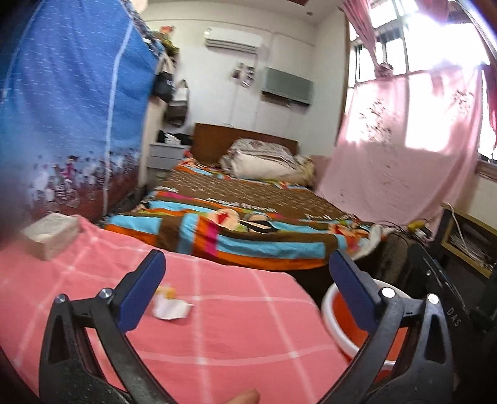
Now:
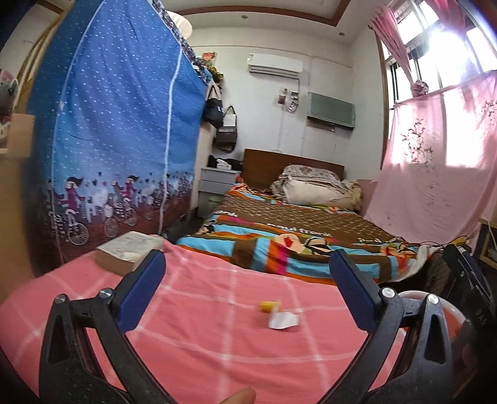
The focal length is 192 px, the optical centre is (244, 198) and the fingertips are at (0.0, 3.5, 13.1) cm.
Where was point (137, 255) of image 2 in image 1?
[49, 236]
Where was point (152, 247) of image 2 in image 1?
[64, 227]
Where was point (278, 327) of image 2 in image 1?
[166, 317]
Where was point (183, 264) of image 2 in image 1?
[92, 244]
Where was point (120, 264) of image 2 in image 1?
[35, 246]
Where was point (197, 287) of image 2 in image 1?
[98, 268]
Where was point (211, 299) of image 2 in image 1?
[106, 280]
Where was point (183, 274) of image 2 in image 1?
[89, 254]
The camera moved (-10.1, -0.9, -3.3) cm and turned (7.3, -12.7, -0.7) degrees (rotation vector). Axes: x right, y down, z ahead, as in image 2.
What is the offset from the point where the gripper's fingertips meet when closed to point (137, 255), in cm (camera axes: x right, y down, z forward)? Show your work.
Same point in image 1: (49, 236)
Lens distortion: too large to triangulate
Estimated depth ≈ 27.7 cm
Right of the camera ≈ -18.2 cm
Down from the camera ≈ 9.6 cm
From the fingertips = (right, down, depth) - fingertips = (-18.2, 9.6, 27.7) - (0.0, 3.5, 13.1) = (-18.2, 6.1, 14.6) cm
Between the fingers? no
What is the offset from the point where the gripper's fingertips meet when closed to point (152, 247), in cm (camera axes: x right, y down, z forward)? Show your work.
Same point in image 1: (64, 227)
Lens distortion: too large to triangulate
Estimated depth ≈ 32.1 cm
Right of the camera ≈ -17.4 cm
Down from the camera ≈ 9.2 cm
From the fingertips = (right, down, depth) - fingertips = (-17.4, 9.2, 32.1) - (0.0, 3.5, 13.1) = (-17.4, 5.7, 19.0) cm
Between the fingers? no
